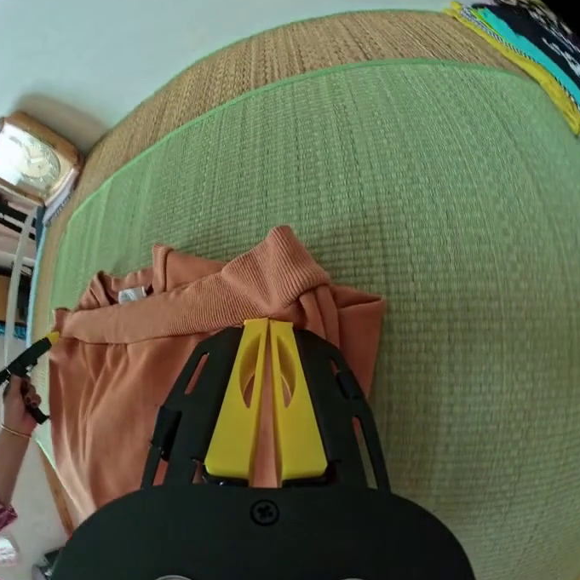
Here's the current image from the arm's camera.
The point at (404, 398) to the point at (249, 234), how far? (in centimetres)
20.8
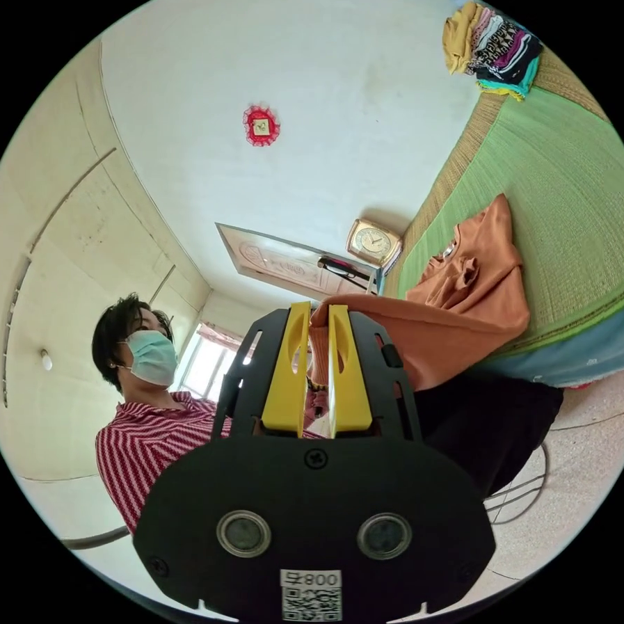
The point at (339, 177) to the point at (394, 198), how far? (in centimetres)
37.8
